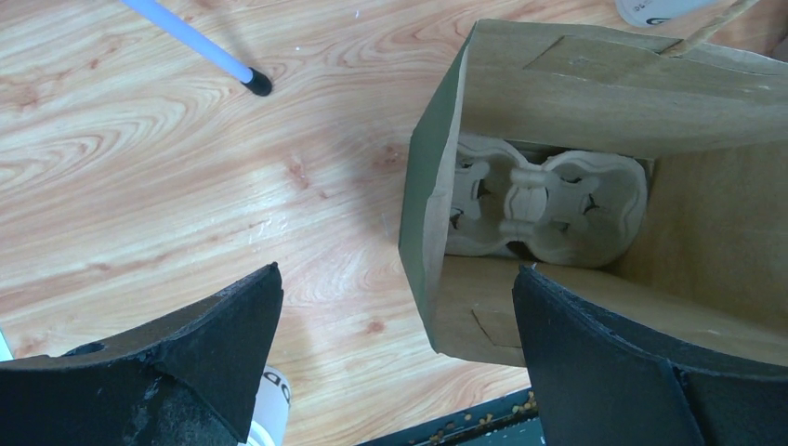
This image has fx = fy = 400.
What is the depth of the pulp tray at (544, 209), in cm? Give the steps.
True span ≈ 9.7 cm
Edge pixels: (541, 260), (554, 155)
Apparent span = √((554 - 541)² + (260 - 155)²) = 106 px
Distance = focal length × true span / apparent span = 400 × 9.7 / 106 = 36.6 cm
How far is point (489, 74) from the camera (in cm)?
18.1
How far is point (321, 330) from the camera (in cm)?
40.5
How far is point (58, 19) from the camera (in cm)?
36.3
